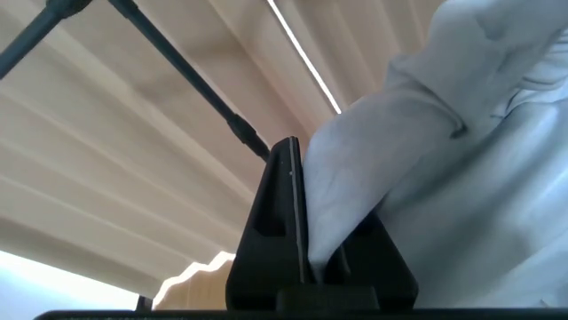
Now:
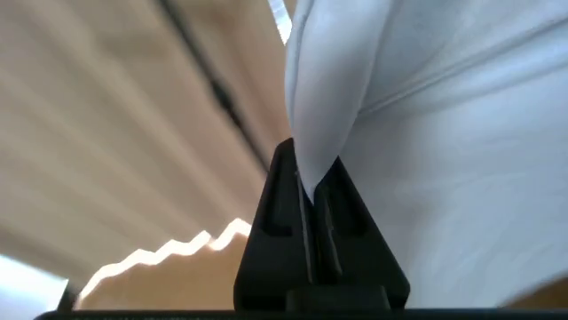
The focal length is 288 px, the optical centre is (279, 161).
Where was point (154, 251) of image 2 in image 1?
[207, 263]
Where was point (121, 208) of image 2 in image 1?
[174, 228]
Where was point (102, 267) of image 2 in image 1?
[165, 280]
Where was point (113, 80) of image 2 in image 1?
[151, 120]
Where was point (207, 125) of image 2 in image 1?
[238, 147]
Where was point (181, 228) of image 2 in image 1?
[230, 240]
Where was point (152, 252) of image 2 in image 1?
[205, 264]
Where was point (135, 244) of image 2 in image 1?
[190, 258]
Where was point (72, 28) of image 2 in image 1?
[112, 83]
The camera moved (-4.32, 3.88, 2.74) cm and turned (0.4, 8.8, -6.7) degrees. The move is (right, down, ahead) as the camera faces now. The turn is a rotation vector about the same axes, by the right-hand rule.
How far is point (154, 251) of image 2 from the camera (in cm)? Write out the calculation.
Same point in image 1: (207, 263)
Lens distortion: small
Without the rotation = (207, 263) rotated by (-0.4, -8.8, 6.7) degrees = (145, 259)
Disparity in x = 145 − 154 = -9 px, too small to triangulate
Depth ≈ 114.1 cm
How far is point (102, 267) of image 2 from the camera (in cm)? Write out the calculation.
Same point in image 1: (165, 280)
Lens distortion: small
Without the rotation = (165, 280) rotated by (-0.4, -8.8, 6.7) degrees = (95, 274)
Disparity in x = 95 − 102 = -7 px, too small to triangulate
Depth ≈ 119.0 cm
